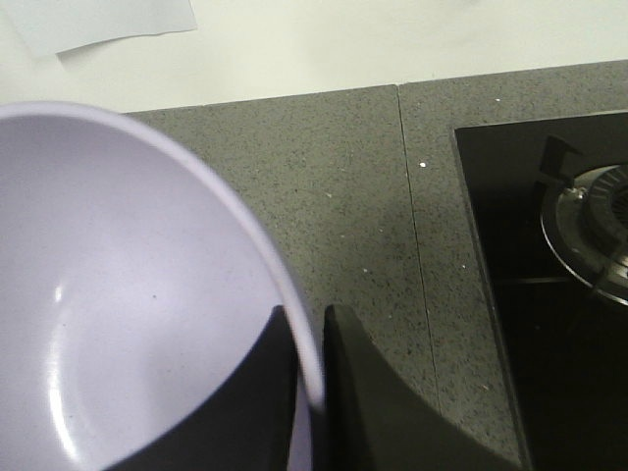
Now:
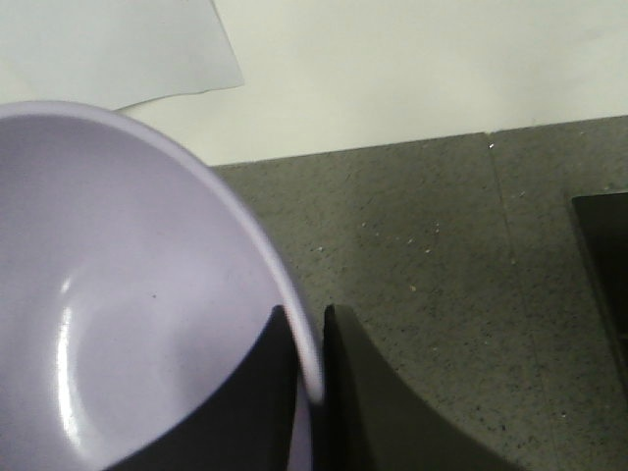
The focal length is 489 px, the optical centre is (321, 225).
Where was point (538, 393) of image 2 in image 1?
[414, 258]
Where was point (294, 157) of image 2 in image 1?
[238, 101]
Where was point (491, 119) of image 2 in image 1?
[399, 73]
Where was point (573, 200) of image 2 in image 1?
[455, 132]
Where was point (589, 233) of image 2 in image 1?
[463, 153]
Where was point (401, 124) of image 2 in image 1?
[329, 74]
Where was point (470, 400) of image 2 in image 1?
[365, 265]
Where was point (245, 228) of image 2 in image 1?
moved
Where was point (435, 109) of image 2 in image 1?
[355, 62]
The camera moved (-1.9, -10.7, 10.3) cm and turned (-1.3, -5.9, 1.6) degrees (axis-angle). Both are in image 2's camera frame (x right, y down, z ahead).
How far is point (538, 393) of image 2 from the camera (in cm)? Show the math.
In image 1: (414, 258)
Lens distortion: small
Corrected for the turn = (414, 258) rotated by (1.3, 5.9, -1.6) degrees = (468, 244)
Shift in y = 244 − 393 = -149 px
Pixels from centre = 244 − 225 = 19 px
Depth = (focal length × move down − pixels from centre × move ahead) / shift = (489 × (-10.7) − 19 × 10.3) / (-149) = (-5232.3 − 195.7) / (-149) = -5428 / (-149) = 36.4 cm
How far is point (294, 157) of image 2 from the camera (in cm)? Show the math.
In image 1: (238, 101)
Lens distortion: small
Corrected for the turn = (238, 101) rotated by (1.3, 5.9, -1.6) degrees = (285, 92)
Shift in y = 92 − 157 = -65 px
Pixels from centre = 92 − 225 = -133 px
Depth = (focal length × move down − pixels from centre × move ahead) / shift = (489 × (-10.7) − (-133) × 10.3) / (-65) = (-5232.3 − (-1369.9)) / (-65) = -3862.4 / (-65) = 59.4 cm
